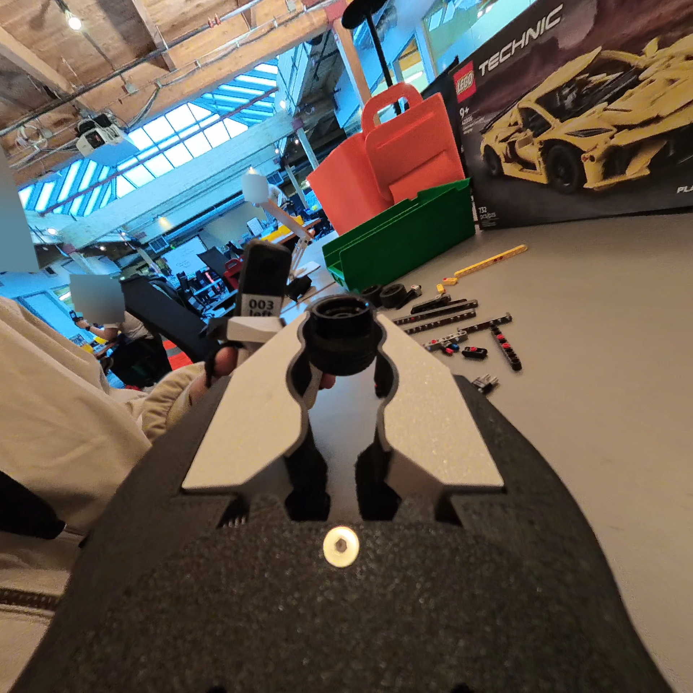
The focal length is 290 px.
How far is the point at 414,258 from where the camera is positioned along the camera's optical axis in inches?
22.46

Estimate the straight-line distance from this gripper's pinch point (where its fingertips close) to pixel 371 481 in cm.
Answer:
13.6

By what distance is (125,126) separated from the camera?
3.947m

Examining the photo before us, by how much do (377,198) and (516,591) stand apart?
2.659 ft

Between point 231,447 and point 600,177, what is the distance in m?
0.525

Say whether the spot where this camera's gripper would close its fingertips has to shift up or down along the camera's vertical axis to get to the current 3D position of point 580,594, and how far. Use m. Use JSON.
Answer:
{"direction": "down", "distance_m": 0.055}

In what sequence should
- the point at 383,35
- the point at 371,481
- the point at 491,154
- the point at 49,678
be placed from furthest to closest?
1. the point at 383,35
2. the point at 491,154
3. the point at 371,481
4. the point at 49,678

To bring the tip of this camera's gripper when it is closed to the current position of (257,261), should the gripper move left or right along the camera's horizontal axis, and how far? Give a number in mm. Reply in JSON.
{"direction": "left", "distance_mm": 83}

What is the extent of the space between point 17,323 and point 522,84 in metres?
0.646

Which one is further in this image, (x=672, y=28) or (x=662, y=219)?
(x=662, y=219)

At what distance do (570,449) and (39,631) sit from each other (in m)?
0.324

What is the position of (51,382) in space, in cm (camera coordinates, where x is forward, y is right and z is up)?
(24.1, -24.5, -3.0)

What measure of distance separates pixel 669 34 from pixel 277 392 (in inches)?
19.09

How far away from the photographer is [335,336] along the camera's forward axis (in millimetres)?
143

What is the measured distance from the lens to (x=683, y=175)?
1.025ft

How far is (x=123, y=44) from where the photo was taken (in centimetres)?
339.4

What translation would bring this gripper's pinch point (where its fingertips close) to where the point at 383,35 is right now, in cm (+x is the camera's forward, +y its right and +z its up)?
(474.3, 62.4, 521.4)

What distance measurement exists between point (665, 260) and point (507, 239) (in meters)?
0.237

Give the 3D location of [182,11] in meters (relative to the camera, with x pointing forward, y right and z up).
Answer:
(3.411, -1.924, 3.927)

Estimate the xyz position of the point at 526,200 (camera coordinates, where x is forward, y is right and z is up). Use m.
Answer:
(0.469, 0.290, 0.236)

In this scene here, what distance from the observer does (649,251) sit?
0.296m

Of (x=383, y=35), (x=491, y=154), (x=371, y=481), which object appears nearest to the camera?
(x=371, y=481)

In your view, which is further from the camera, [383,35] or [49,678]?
[383,35]

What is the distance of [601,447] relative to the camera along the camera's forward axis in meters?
0.172

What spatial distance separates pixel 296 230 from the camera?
110.5cm

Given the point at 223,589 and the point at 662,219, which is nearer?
the point at 223,589

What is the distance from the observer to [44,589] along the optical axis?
179mm
